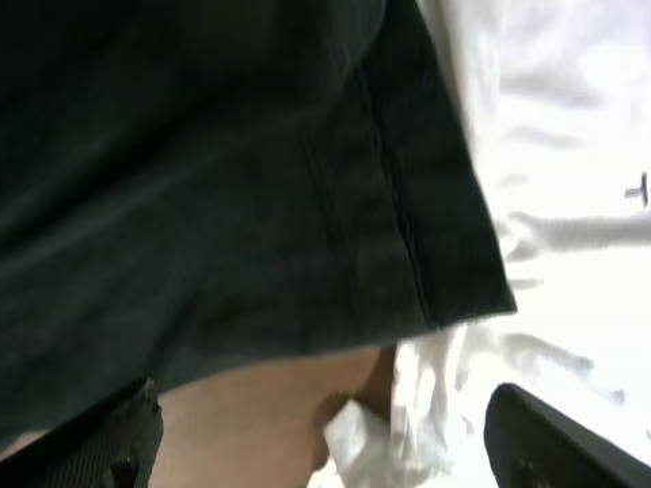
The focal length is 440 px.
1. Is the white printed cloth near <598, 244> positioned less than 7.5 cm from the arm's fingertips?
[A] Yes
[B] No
[B]
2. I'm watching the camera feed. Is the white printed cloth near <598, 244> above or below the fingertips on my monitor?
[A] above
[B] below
[A]
